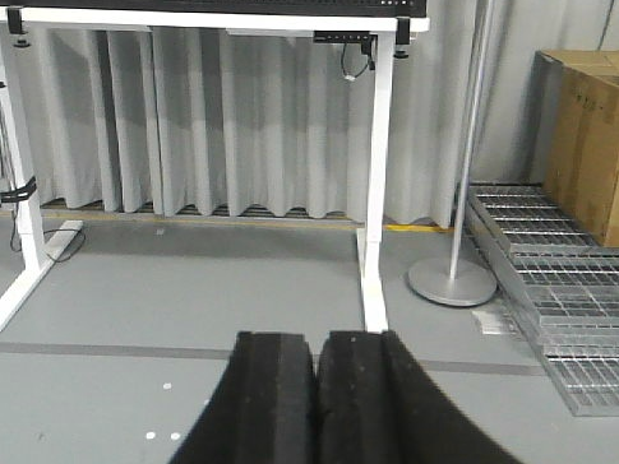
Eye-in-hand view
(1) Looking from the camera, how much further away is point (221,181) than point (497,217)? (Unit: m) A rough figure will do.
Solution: Point (221,181) is farther by 0.3 meters.
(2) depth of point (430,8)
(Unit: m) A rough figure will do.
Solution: 2.1 meters, roughly.
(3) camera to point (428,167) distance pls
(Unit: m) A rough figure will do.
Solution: I'd estimate 2.3 meters.
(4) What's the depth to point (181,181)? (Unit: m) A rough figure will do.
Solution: 2.3 meters, roughly.
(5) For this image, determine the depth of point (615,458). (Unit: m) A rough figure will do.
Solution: That's 1.4 meters.
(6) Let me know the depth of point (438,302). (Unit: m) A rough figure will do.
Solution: 1.9 meters or so.
